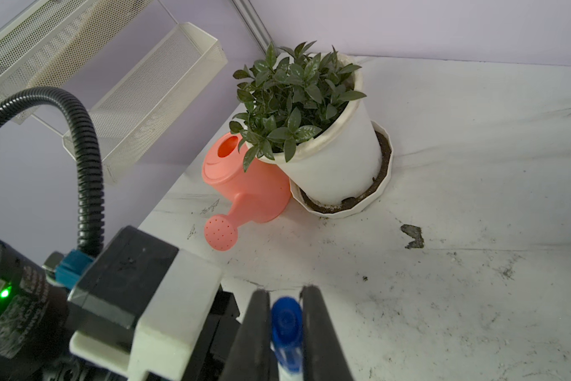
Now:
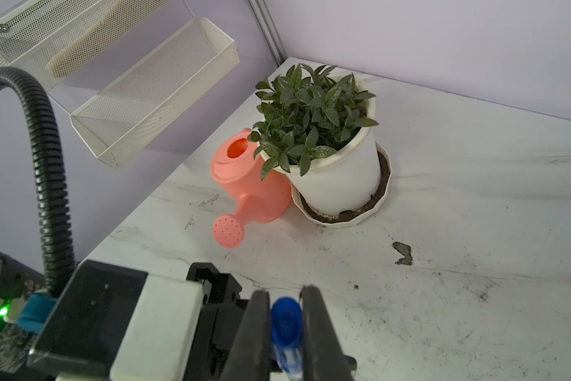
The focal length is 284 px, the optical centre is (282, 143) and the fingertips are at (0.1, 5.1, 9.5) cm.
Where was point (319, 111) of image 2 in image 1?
[301, 91]
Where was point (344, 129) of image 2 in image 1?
[329, 106]
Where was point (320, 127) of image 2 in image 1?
[305, 108]
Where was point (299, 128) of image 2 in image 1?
[283, 113]
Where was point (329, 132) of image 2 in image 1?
[317, 112]
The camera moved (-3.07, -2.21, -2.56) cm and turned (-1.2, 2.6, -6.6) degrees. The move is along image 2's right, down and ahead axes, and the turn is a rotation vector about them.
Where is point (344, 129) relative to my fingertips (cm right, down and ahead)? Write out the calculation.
In image 1: (329, 106)
Lens distortion: small
Corrected for the turn = (329, 106) rotated by (1.2, -2.6, 6.6) degrees = (320, 105)
Disparity in x = 320 - 344 = -24 px
Pixels from centre = 320 - 282 = 38 px
Depth = (focal length * move right - pixels from centre * move ahead) / disparity = (284 * (-3.07) - 38 * (-2.56)) / (-24) = (-871.88 - (-97.28)) / (-24) = -774.6 / (-24) = 32.3 cm
Right of the camera = (x - centre x) * depth / focal length = (344 - 282) * 32.3 / 284 = 7.1 cm
Down from the camera = (y - centre y) * depth / focal length = (129 - 143) * 32.3 / 284 = -1.6 cm
From the fingertips = (right, down, depth) - fingertips = (7.1, -1.6, 32.3) - (0.1, 5.1, 9.5) = (7.0, -6.7, 22.8) cm
Would closing now pinch that exact spot? no
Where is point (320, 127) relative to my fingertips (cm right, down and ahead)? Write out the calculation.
In image 1: (305, 108)
Lens distortion: small
Corrected for the turn = (305, 108) rotated by (1.2, -2.6, 6.6) degrees = (296, 104)
Disparity in x = 296 - 320 = -24 px
Pixels from centre = 296 - 282 = 14 px
Depth = (focal length * move right - pixels from centre * move ahead) / disparity = (284 * (-3.07) - 14 * (-2.56)) / (-24) = (-871.88 - (-35.84)) / (-24) = -836.04 / (-24) = 34.8 cm
Right of the camera: about 4.6 cm
Down from the camera: about -1.8 cm
From the fingertips = (right, down, depth) - fingertips = (4.6, -1.8, 34.8) - (0.1, 5.1, 9.5) = (4.5, -6.9, 25.3) cm
Would closing now pinch that exact spot? no
